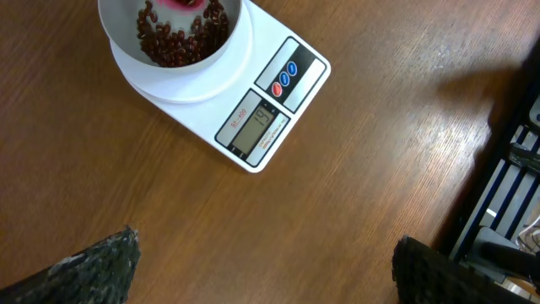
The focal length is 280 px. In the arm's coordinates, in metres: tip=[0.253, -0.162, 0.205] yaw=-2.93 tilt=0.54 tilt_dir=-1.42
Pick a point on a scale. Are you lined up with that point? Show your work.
Scale: pixel (239, 101)
Going straight down, the gripper lands at: (261, 198)
Offset right in the image ~ -0.026 m
Offset up in the image ~ 0.104 m
Image right, in the arm's axes = (cos(yaw), sin(yaw)) = (cos(-2.93), sin(-2.93)) = (-0.978, -0.210)
Image up, in the arm's axes = (-sin(yaw), cos(yaw)) = (0.210, -0.978)
Move = offset right * image right + offset up * image up = -0.026 * (-0.978, -0.210) + 0.104 * (0.210, -0.978) = (0.047, -0.096) m
Goal = tip + move = (0.253, -0.162) + (0.047, -0.096) = (0.300, -0.258) m
Distance to move = sqrt(0.047**2 + (-0.096)**2) = 0.107 m
Lined up (within 0.02 m)? 0.107 >= 0.02, so no
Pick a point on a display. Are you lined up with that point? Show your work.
Display: pixel (257, 123)
Going straight down, the gripper lands at: (261, 198)
Offset right in the image ~ -0.005 m
Offset up in the image ~ 0.081 m
Image right, in the arm's axes = (cos(yaw), sin(yaw)) = (cos(-2.93), sin(-2.93)) = (-0.978, -0.210)
Image up, in the arm's axes = (-sin(yaw), cos(yaw)) = (0.210, -0.978)
Move = offset right * image right + offset up * image up = -0.005 * (-0.978, -0.210) + 0.081 * (0.210, -0.978) = (0.022, -0.078) m
Goal = tip + move = (0.253, -0.162) + (0.022, -0.078) = (0.275, -0.240) m
Distance to move = sqrt(0.022**2 + (-0.078)**2) = 0.081 m
Lined up (within 0.02 m)? 0.081 >= 0.02, so no
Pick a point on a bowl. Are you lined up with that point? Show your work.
Bowl: pixel (179, 20)
Going straight down, the gripper lands at: (261, 198)
Offset right in the image ~ -0.085 m
Offset up in the image ~ 0.179 m
Image right, in the arm's axes = (cos(yaw), sin(yaw)) = (cos(-2.93), sin(-2.93)) = (-0.978, -0.210)
Image up, in the arm's axes = (-sin(yaw), cos(yaw)) = (0.210, -0.978)
Move = offset right * image right + offset up * image up = -0.085 * (-0.978, -0.210) + 0.179 * (0.210, -0.978) = (0.121, -0.157) m
Goal = tip + move = (0.253, -0.162) + (0.121, -0.157) = (0.374, -0.319) m
Distance to move = sqrt(0.121**2 + (-0.157)**2) = 0.198 m
Lined up (within 0.02 m)? 0.198 >= 0.02, so no
